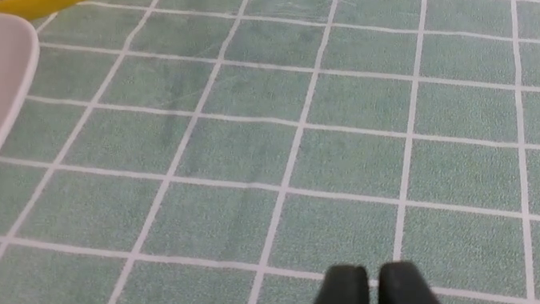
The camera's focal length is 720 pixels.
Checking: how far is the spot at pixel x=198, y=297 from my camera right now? 0.251 m
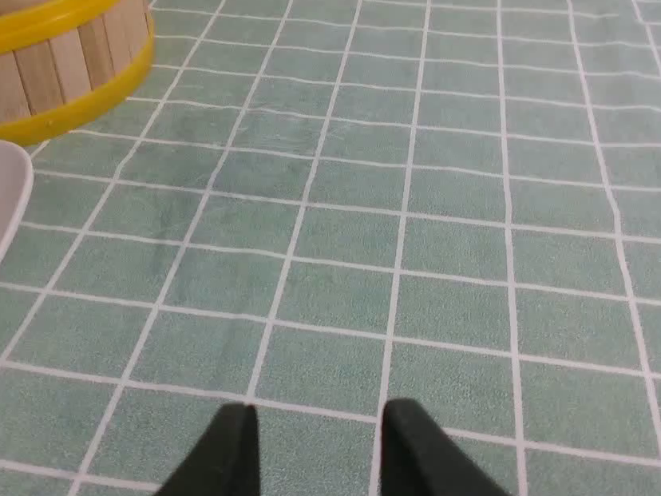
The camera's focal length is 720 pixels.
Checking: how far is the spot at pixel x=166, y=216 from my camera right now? 0.325 m
